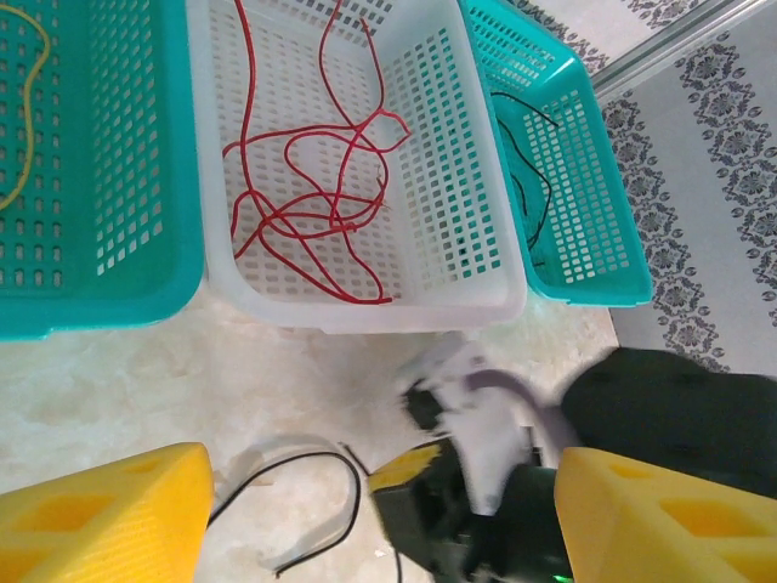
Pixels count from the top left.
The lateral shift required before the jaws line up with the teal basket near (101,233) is 16.9 centimeters to the left.
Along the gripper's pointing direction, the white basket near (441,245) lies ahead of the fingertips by 34.7 centimeters.
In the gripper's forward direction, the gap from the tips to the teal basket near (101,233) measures 20.0 centimeters.
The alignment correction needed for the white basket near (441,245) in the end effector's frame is 5.2 centimeters to the right and 8.0 centimeters down.
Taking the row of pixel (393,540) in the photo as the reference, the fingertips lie above it.
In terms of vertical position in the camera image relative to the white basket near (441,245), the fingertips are further down.
